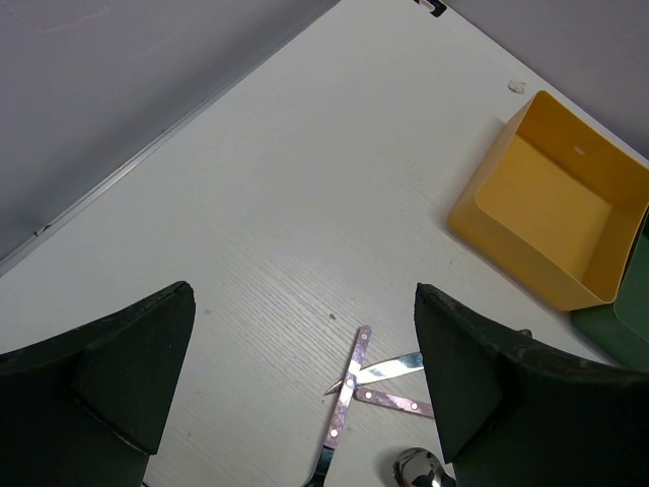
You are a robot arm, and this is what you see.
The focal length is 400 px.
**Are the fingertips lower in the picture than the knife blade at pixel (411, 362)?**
No.

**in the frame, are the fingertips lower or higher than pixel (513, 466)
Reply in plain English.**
The fingertips are higher in the frame.

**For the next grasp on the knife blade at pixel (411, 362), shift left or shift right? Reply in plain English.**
Going by the photo, right.

